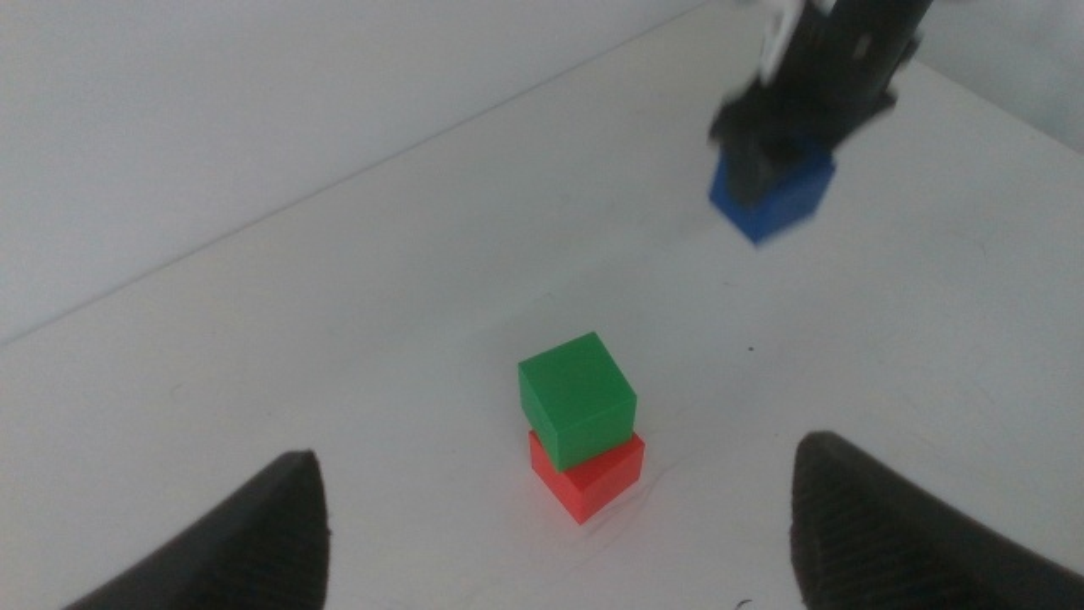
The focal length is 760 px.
> What camera-frame translation would place the red cube seen at (593, 482) exactly where the green cube seen at (578, 397) is (left/right, up/down, forward/back)?
1.0 cm to the left / 5.3 cm up / 3.3 cm back
> Would the green cube seen at (578, 397) be narrow enough to fit between fingers spread 3 cm apart?
Nope
